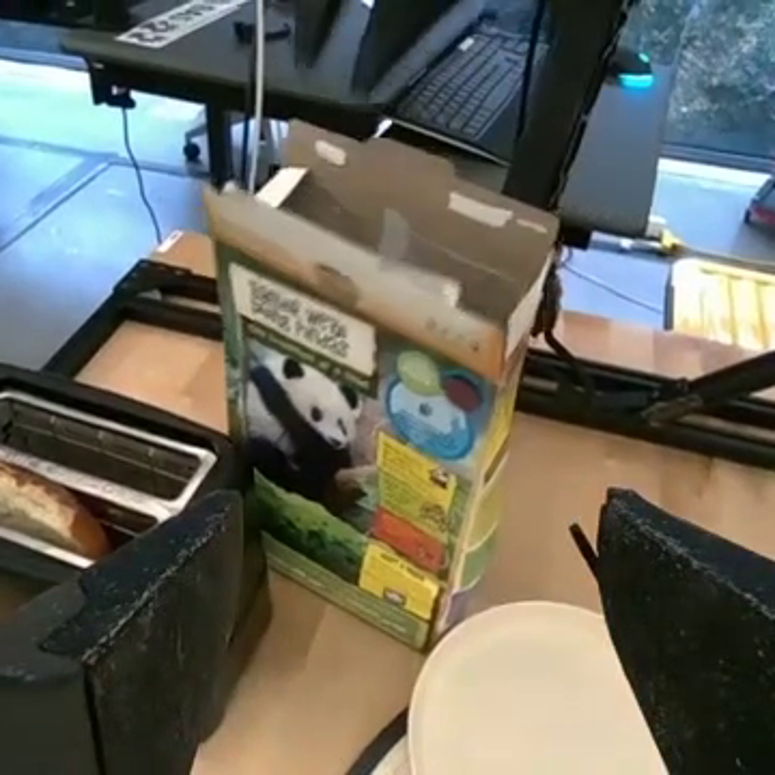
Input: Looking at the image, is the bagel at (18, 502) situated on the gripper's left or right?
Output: left
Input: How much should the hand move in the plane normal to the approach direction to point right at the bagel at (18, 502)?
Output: 17.0 cm to the left, 10.8 cm down
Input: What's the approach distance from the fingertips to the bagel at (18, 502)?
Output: 20.0 cm
